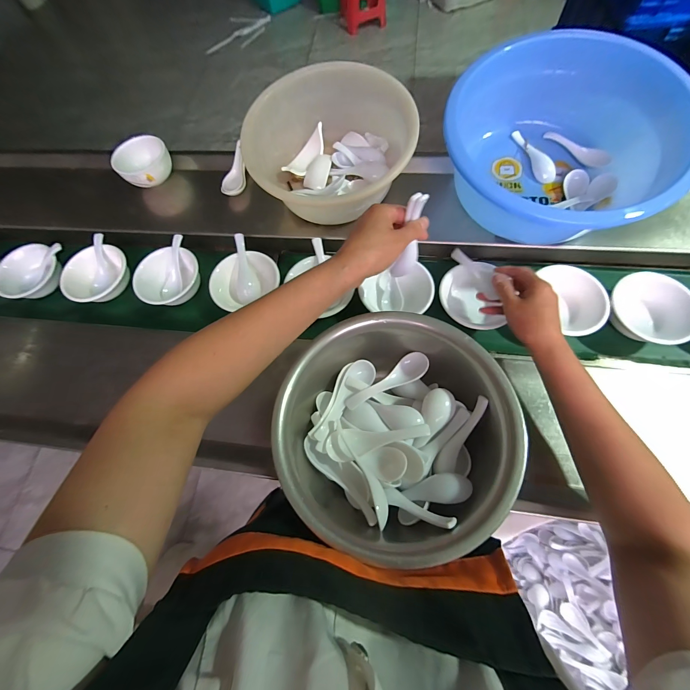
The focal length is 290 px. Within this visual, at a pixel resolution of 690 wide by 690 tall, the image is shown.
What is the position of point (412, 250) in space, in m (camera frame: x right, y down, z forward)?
(0.084, -0.118, 0.366)

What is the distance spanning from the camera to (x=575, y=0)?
1.179 metres

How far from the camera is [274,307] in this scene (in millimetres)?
272

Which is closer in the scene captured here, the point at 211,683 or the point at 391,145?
the point at 211,683

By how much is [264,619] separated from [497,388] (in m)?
0.275

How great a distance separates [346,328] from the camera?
357 mm

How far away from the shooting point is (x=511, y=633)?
0.622 feet

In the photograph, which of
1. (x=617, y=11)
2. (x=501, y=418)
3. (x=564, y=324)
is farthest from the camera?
(x=617, y=11)

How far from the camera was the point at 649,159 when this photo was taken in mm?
429

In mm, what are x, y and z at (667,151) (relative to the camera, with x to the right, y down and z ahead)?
(445, -268, 407)

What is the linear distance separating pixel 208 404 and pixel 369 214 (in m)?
0.246

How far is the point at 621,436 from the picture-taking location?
0.949 ft

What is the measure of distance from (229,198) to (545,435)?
65.8 cm

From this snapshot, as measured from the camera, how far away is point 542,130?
52.2 centimetres

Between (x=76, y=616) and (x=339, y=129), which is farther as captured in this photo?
(x=339, y=129)

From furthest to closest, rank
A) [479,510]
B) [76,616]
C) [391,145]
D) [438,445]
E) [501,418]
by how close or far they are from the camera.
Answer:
[391,145], [438,445], [501,418], [479,510], [76,616]

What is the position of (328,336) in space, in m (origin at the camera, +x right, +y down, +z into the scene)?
(-0.019, -0.011, 0.354)

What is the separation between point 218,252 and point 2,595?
20.22 inches

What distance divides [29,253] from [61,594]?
2.356ft

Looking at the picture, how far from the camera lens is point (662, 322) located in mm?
439

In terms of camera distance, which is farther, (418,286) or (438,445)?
(418,286)

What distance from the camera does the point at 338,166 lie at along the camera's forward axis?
0.540m

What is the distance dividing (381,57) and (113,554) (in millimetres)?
2768
